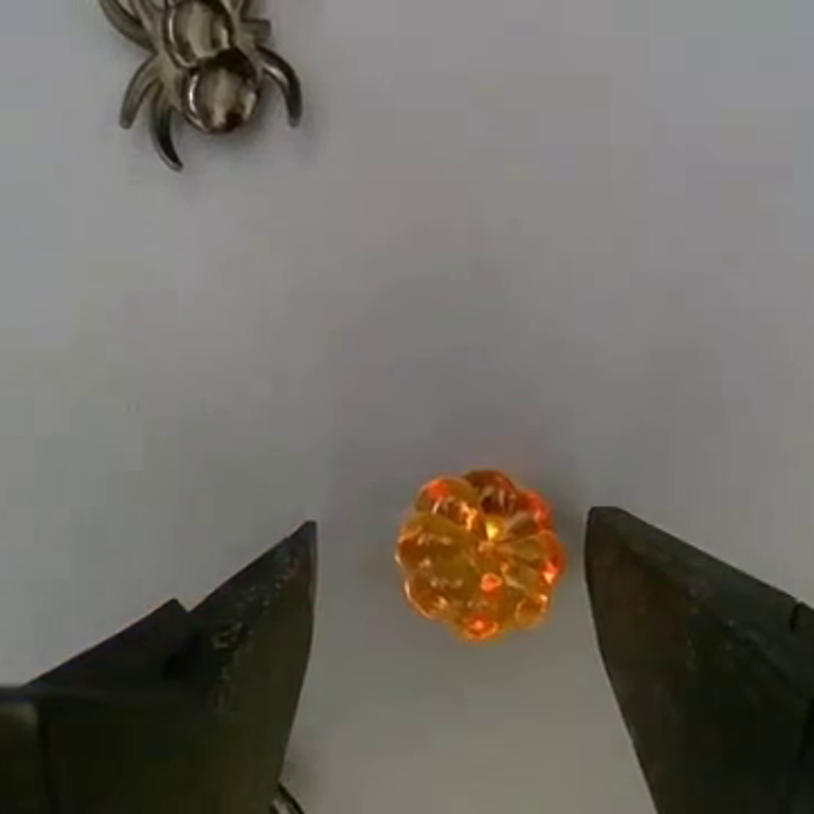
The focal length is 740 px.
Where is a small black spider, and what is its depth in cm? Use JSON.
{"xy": [206, 68], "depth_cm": 10.1}
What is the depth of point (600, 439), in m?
0.110
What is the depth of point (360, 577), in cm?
11.3
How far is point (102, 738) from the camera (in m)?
0.042
